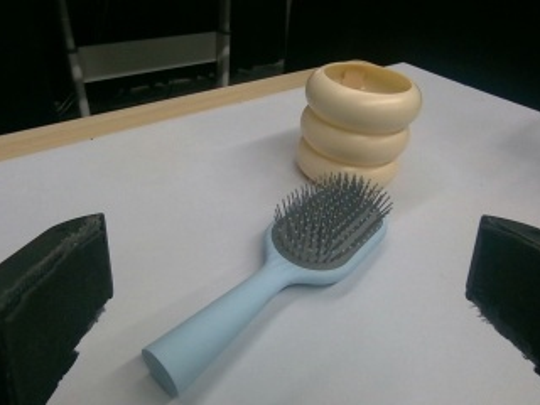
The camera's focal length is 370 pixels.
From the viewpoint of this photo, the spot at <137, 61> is 65.4 inches away.
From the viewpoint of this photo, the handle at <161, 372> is 7.3 inches away.
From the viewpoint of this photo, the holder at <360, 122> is 12.0 inches away.
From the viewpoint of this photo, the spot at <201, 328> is 7.9 inches away.
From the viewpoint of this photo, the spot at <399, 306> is 10.3 inches away.
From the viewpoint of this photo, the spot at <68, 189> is 12.5 inches away.
